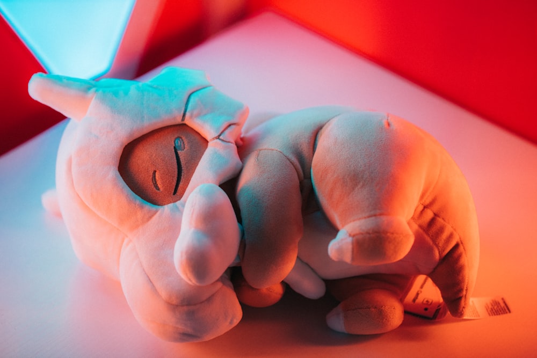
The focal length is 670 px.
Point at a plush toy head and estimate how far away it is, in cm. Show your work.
Position in the image: (147, 188)
Opposite edges: (119, 80), (186, 338)
Apparent span = √((186 - 119)² + (338 - 80)²) = 267 px
Real span ≈ 17.5 cm
Distance = focal length · real span / apparent span = 670 · 17.5 / 267 = 43.9 cm
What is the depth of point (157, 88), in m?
0.463
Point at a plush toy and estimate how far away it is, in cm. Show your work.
Position in the image: (254, 203)
Opposite edges: (58, 167), (477, 248)
Apparent span = √((477 - 58)² + (248 - 167)²) = 427 px
Real span ≈ 27.5 cm
Distance = focal length · real span / apparent span = 670 · 27.5 / 427 = 43.1 cm
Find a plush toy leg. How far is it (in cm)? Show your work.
Position in the image: (369, 185)
Opposite edges: (365, 113), (373, 263)
Apparent span = √((373 - 365)² + (263 - 113)²) = 150 px
Real span ≈ 9.0 cm
Distance = focal length · real span / apparent span = 670 · 9.0 / 150 = 40.2 cm
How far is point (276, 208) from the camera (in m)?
0.413
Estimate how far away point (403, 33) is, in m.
0.649
